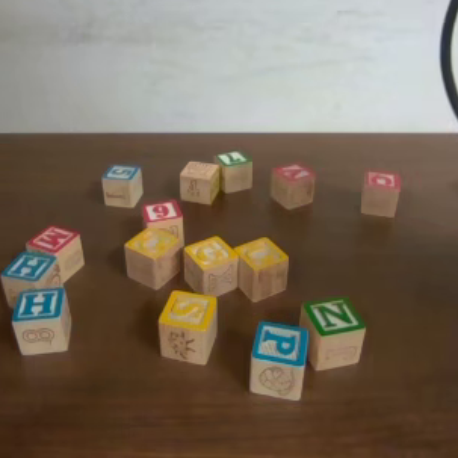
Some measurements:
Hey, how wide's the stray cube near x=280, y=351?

29 millimetres wide.

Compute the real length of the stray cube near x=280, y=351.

Estimated 41 millimetres.

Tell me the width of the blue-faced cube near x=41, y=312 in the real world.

About 34 millimetres, judging by the image.

